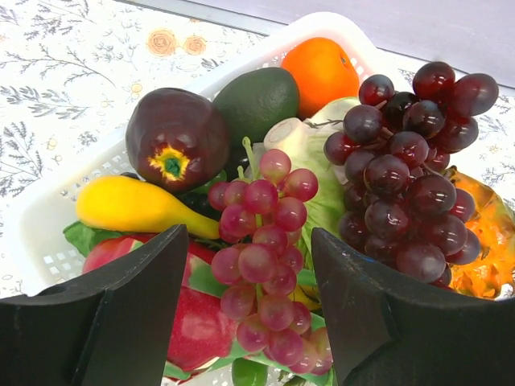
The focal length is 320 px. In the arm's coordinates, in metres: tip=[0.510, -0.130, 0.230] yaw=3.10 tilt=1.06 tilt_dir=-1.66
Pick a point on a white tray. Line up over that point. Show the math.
White tray: pixel (48, 242)
Spot straight below the gripper: (246, 235)
Gap right in the image ≈ -0.163 m
Gap up in the image ≈ -0.002 m
Image right, in the arm's axes = (cos(yaw), sin(yaw)) = (cos(3.10), sin(3.10)) = (-0.999, 0.042)
Image up, in the arm's axes = (-sin(yaw), cos(yaw)) = (-0.042, -0.999)
Move = gap right × image right + gap up × image up = -0.163 × (-0.999, 0.042) + (-0.002) × (-0.042, -0.999) = (0.163, -0.005) m
New position = tip + move = (0.510, -0.130) + (0.163, -0.005) = (0.673, -0.135) m
Length of the move = √(0.163² + (-0.005)²) = 0.163 m
Lined up before moving (within 0.02 m)? 0.163 ≥ 0.02, so no
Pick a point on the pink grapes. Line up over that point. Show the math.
Pink grapes: pixel (265, 209)
Spot straight below the gripper: (246, 235)
Gap right in the image ≈ 0.009 m
Gap up in the image ≈ 0.012 m
Image right, in the arm's axes = (cos(yaw), sin(yaw)) = (cos(3.10), sin(3.10)) = (-0.999, 0.042)
Image up, in the arm's axes = (-sin(yaw), cos(yaw)) = (-0.042, -0.999)
Move = gap right × image right + gap up × image up = 0.009 × (-0.999, 0.042) + 0.012 × (-0.042, -0.999) = (-0.009, -0.012) m
New position = tip + move = (0.510, -0.130) + (-0.009, -0.012) = (0.501, -0.142) m
Length of the move = √((-0.009)² + (-0.012)²) = 0.015 m
Lined up before moving (within 0.02 m)? 0.015 < 0.02, so yes
